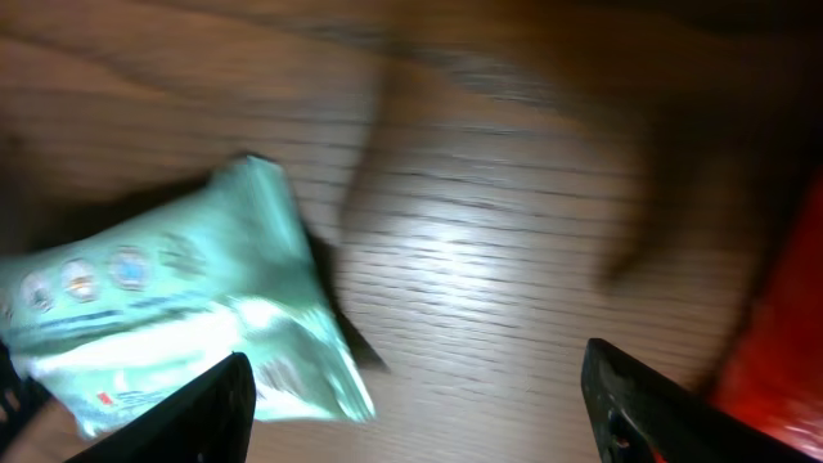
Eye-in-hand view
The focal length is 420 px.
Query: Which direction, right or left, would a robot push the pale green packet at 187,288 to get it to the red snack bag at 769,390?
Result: Right
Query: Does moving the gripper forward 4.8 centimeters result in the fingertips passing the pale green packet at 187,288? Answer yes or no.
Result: Yes
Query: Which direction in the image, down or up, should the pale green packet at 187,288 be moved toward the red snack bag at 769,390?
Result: Down
